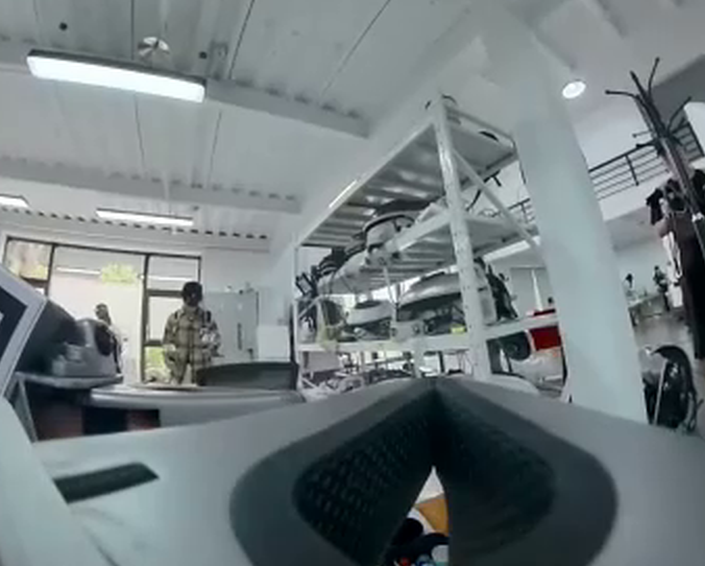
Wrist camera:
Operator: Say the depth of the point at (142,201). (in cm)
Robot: Roughly 375.3 centimeters from the viewpoint.
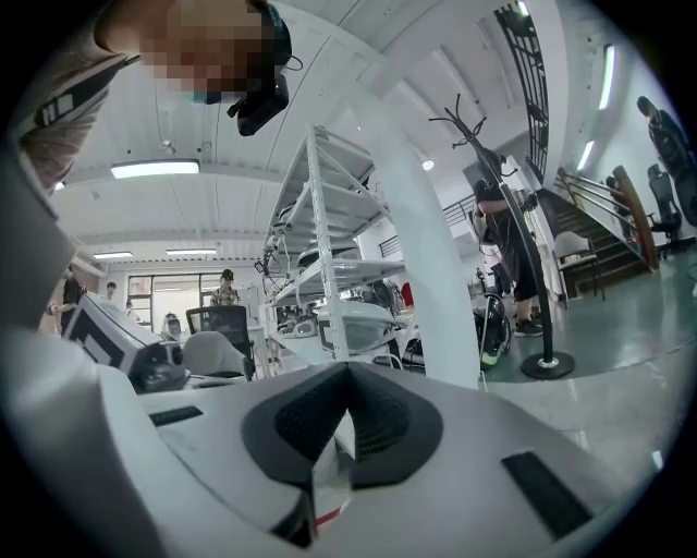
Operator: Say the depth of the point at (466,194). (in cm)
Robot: Roughly 447.2 centimeters from the viewpoint.
